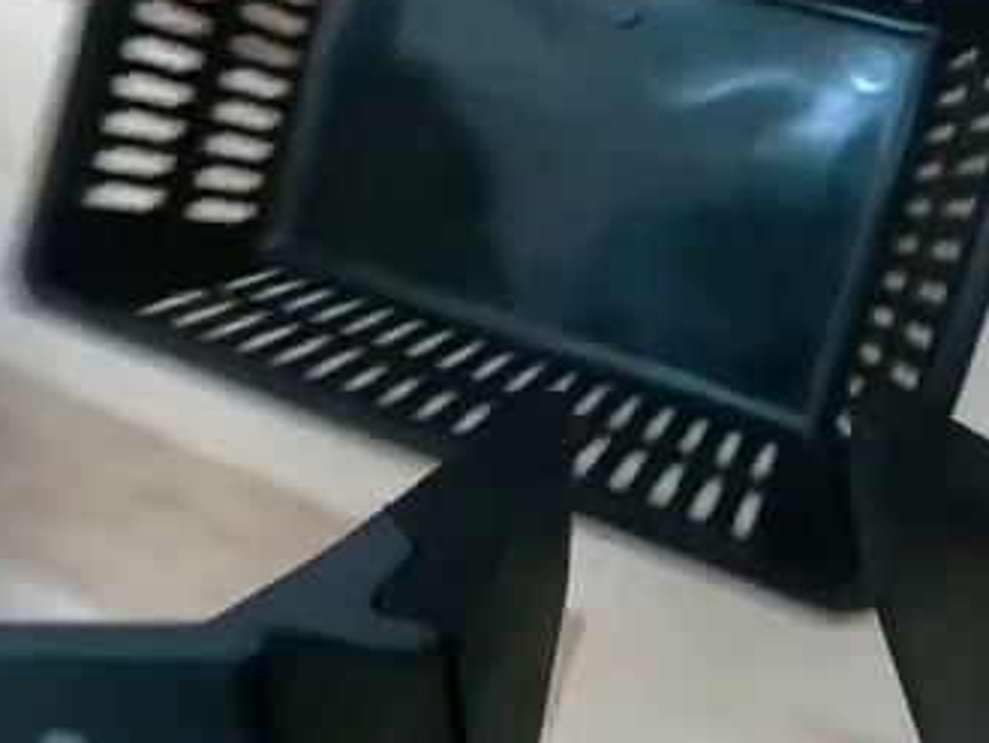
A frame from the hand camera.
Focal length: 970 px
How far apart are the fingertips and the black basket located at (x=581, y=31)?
12.0 cm
